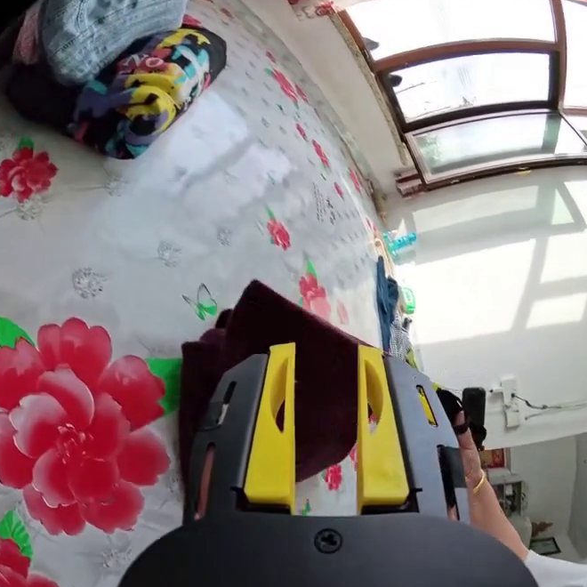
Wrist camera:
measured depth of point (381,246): 1.61 m
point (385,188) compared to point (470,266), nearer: Point (470,266)
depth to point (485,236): 1.63 m
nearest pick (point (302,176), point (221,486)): Point (221,486)
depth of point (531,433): 1.00 m
